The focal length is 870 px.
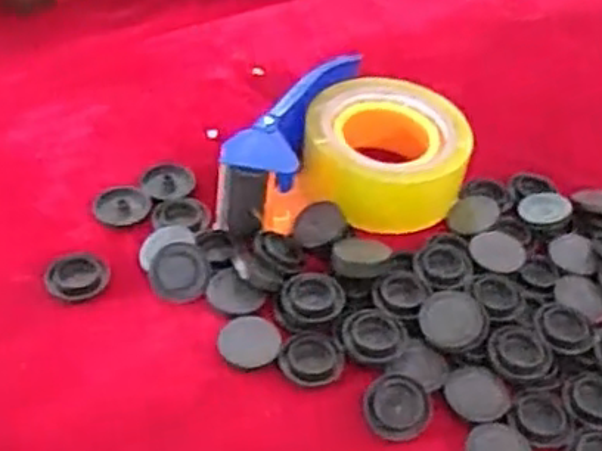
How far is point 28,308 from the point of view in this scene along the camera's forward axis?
0.491 metres

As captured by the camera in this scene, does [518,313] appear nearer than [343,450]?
No

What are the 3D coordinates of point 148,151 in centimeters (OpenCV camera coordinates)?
(-10.2, -5.0, 58.5)

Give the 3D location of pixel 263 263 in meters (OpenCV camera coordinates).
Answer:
(-0.021, 0.021, 0.505)

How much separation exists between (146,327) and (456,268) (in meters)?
0.180

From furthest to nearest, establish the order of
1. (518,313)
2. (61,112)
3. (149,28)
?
(149,28) > (61,112) > (518,313)

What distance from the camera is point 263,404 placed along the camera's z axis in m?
0.450

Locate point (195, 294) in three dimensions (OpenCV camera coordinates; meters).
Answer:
(-0.059, 0.038, 0.494)

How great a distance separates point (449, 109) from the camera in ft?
1.884

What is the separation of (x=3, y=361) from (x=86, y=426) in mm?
64

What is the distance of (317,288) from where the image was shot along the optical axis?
494mm

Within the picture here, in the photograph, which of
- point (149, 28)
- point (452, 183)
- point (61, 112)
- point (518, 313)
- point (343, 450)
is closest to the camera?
point (343, 450)

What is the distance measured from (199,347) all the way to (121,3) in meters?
0.357

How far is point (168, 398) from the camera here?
44.9cm

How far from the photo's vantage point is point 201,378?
45.9 cm

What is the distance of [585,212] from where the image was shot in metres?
0.552

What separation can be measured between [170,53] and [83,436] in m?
0.335

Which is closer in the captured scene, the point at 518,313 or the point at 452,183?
the point at 518,313

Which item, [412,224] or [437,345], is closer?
[437,345]

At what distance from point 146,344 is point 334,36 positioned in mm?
353

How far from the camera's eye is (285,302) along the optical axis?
487 millimetres

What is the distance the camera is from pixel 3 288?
1.639ft

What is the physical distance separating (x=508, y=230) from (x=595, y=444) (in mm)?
149
